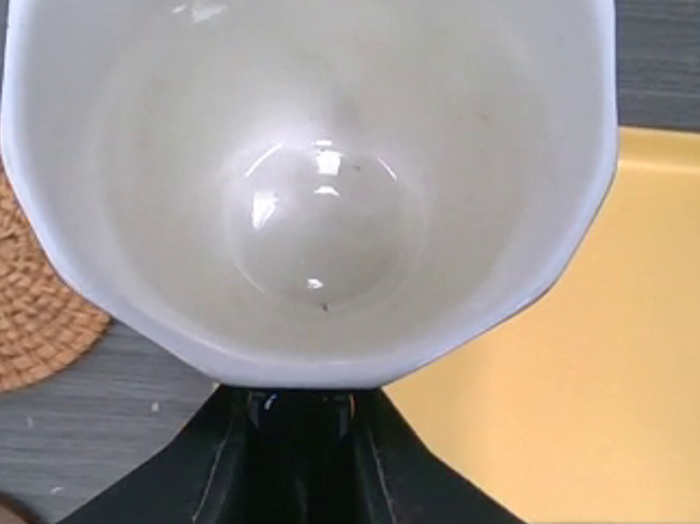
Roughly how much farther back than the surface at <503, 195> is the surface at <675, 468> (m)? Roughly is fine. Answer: 0.15 metres
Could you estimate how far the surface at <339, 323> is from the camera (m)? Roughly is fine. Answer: 0.13 metres
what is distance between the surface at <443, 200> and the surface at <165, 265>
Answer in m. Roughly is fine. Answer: 0.05 metres
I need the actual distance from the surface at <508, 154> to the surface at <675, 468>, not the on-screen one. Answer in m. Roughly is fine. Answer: 0.19 metres
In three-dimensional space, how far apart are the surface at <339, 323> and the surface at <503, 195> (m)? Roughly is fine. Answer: 0.03 metres
